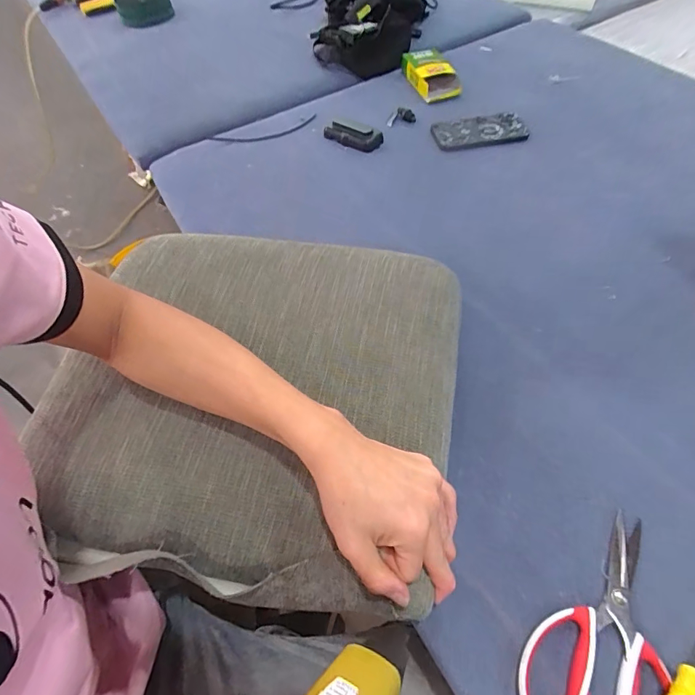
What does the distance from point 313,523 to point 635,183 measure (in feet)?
2.287

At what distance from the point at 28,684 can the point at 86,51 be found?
5.855ft

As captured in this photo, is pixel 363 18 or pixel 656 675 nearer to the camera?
pixel 656 675

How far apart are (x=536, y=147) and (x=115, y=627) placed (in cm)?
88.7

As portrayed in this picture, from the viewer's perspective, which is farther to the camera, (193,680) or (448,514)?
(193,680)

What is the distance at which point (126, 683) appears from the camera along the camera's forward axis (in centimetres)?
38.4

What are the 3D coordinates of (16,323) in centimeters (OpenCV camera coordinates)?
(-23.7, -1.7, 29.7)

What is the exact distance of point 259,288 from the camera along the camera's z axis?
0.497 metres

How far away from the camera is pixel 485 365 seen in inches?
19.41

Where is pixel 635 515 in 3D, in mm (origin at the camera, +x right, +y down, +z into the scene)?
(272, 159, 392)

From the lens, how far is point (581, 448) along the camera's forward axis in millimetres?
427

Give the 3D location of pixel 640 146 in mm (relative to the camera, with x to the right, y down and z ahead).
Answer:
(511, -351, 724)

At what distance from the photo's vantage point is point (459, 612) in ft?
1.161

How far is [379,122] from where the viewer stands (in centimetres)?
81.5

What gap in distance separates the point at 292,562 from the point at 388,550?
8.2 centimetres

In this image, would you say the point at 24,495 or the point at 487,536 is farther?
the point at 487,536

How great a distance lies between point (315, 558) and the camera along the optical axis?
34.1 cm

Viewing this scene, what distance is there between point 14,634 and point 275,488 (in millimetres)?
189

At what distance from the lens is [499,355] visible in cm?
50.1

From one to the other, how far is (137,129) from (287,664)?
3.189 ft

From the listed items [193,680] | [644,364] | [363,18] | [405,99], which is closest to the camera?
[193,680]

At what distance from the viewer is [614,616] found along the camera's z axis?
1.128ft

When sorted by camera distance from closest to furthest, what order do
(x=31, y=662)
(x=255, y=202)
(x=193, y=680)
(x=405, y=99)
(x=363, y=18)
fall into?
(x=31, y=662) → (x=193, y=680) → (x=255, y=202) → (x=405, y=99) → (x=363, y=18)
